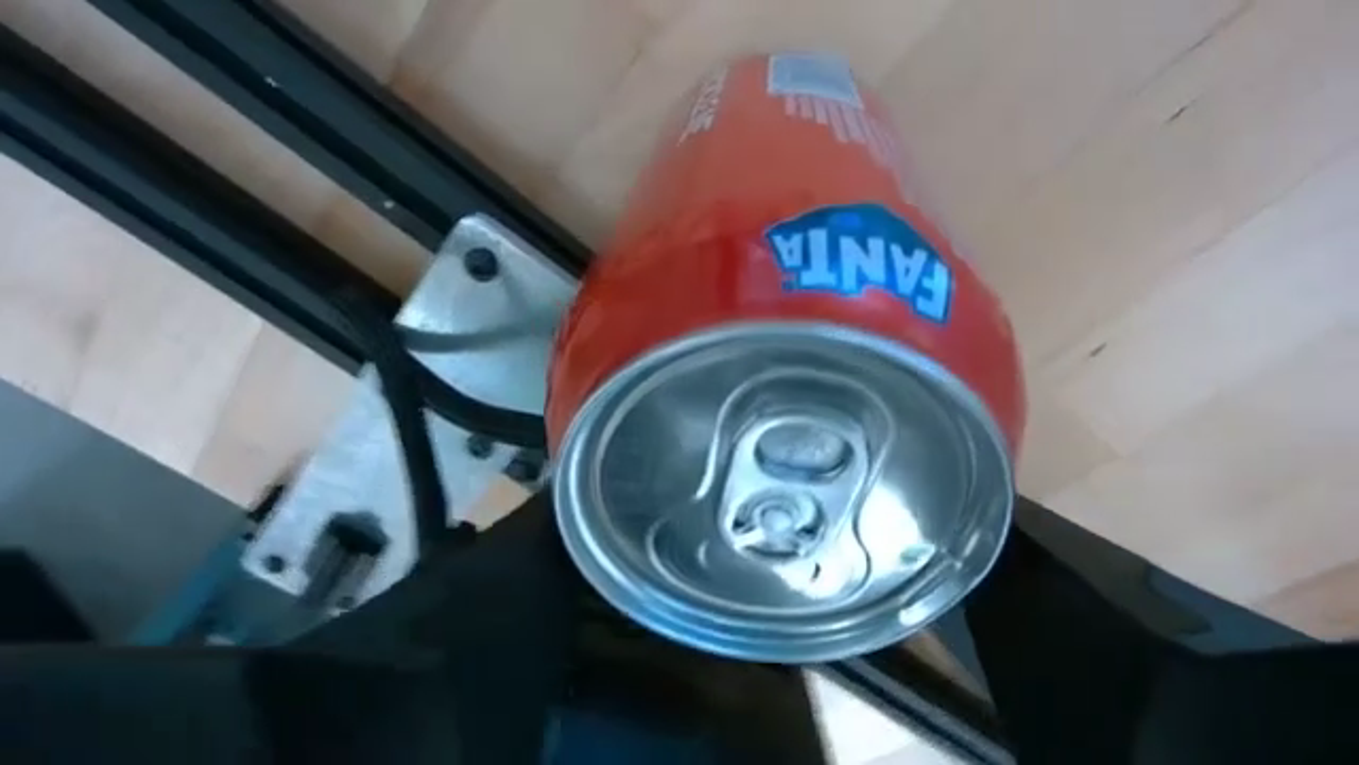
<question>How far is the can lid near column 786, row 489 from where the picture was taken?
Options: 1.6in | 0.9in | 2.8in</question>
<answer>2.8in</answer>
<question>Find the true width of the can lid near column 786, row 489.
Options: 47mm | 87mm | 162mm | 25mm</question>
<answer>47mm</answer>
